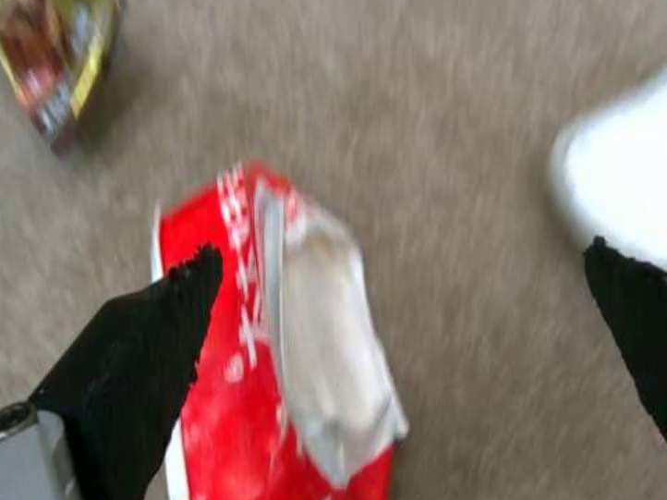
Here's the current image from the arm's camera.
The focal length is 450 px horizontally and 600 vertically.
Can you tell how far the surface at (536, 394) is from the camera?

225 millimeters.

What's the straight distance from the surface at (537, 293) over to the surface at (536, 394)?

44 millimeters.

Camera distance of the surface at (500, 326)?

243 millimeters.

